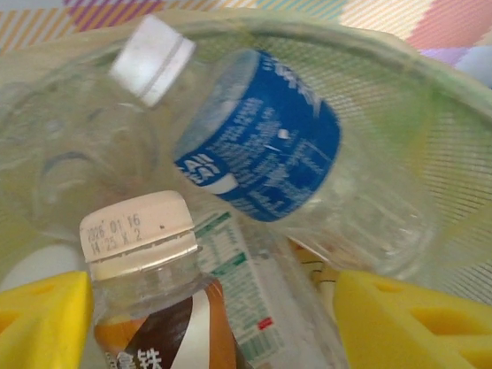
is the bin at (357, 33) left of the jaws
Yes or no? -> No
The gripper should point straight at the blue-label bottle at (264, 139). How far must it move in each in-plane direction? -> Jog 1.9 cm right and 2.3 cm up.
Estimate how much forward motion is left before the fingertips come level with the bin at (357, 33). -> 9.4 cm ahead.
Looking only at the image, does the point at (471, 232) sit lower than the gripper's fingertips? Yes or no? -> No.
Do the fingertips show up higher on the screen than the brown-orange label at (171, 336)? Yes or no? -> Yes.
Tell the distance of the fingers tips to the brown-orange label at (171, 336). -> It's 1.7 cm.
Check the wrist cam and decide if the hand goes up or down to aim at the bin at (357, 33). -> Needs to go up.
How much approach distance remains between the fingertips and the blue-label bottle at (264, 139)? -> Looks like 4.9 cm.
